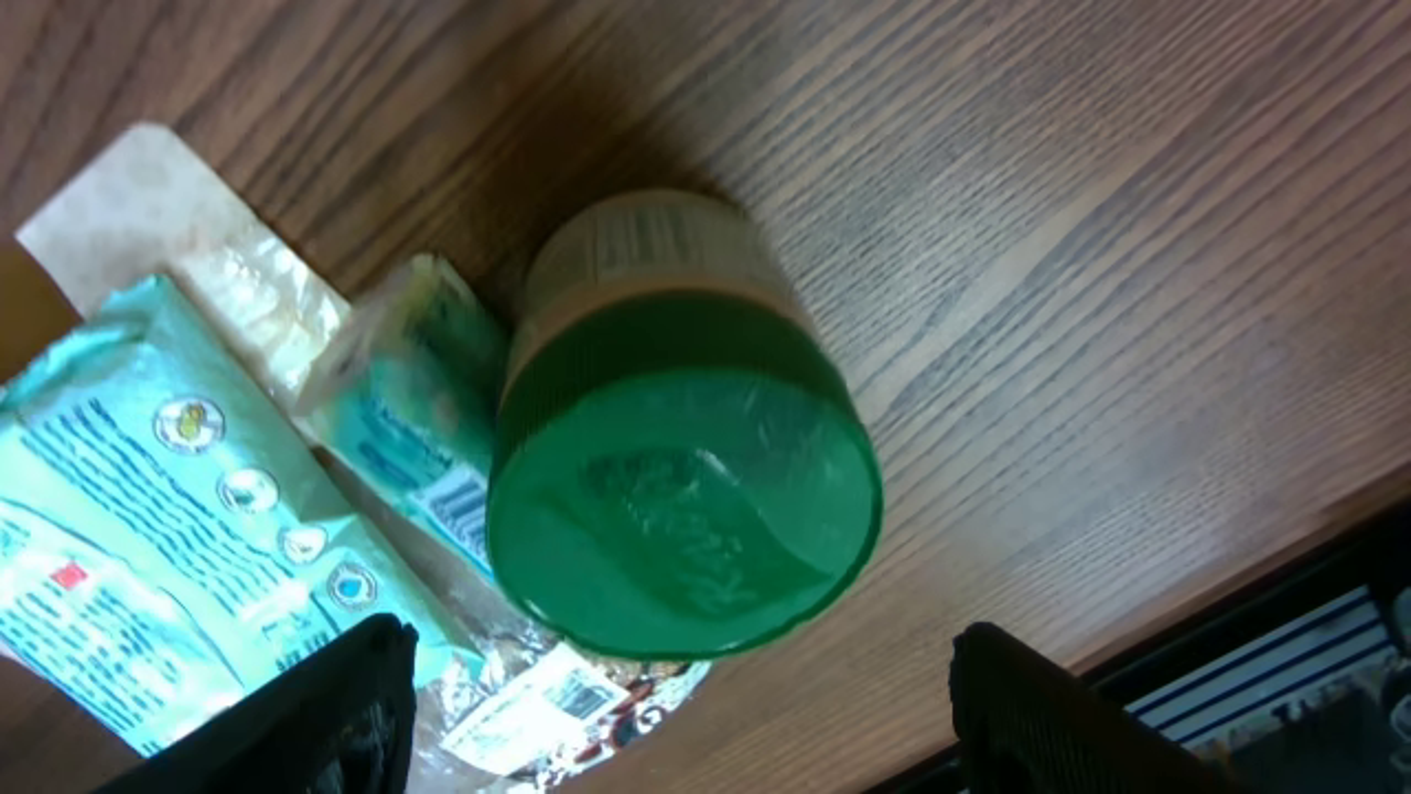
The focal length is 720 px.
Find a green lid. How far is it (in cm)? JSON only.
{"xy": [686, 497], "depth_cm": 11.4}
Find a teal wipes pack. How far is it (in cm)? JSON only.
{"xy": [133, 486], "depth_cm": 15.4}
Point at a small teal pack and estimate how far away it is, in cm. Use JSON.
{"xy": [408, 420], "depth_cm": 13.5}
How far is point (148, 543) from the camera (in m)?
0.163
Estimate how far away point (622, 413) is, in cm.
10.4
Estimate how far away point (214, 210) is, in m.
0.158
